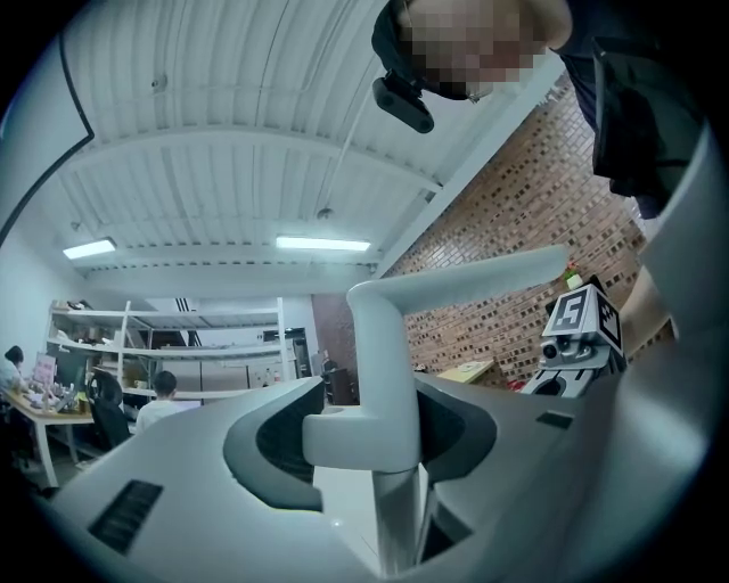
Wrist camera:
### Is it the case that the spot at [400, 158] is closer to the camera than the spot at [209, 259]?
Yep.

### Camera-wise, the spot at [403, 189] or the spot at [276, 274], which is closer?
The spot at [403, 189].

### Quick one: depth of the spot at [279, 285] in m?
Approximately 2.66m.

